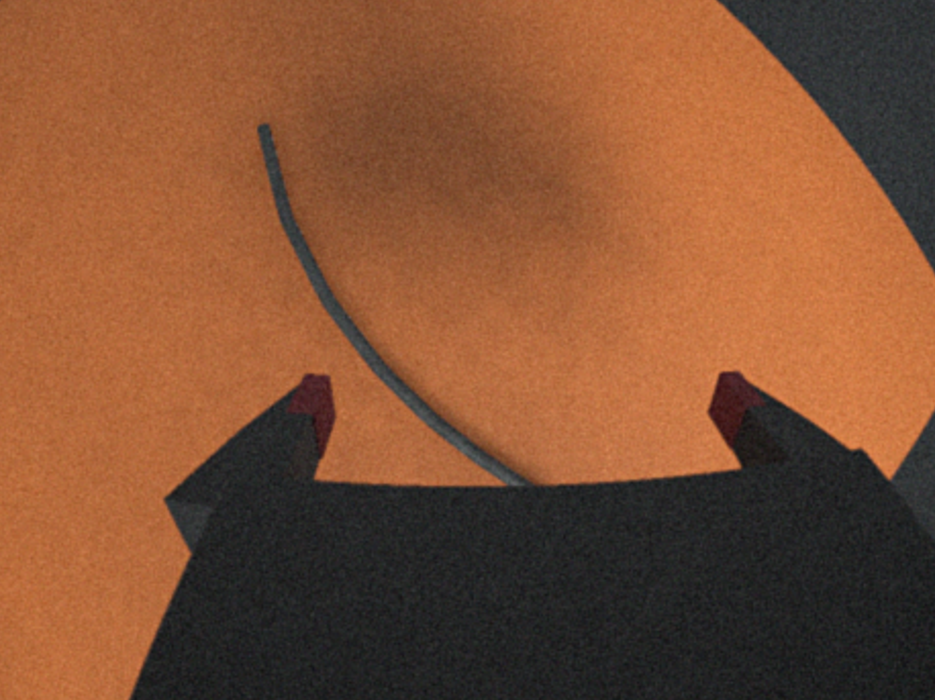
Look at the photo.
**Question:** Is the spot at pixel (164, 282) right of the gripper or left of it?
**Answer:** My answer: left.

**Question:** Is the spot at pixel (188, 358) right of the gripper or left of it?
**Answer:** My answer: left.

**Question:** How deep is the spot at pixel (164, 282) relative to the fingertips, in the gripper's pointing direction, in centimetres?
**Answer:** 7.3 cm.

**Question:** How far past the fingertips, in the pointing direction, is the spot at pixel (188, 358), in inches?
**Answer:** Estimated 2.2 in.

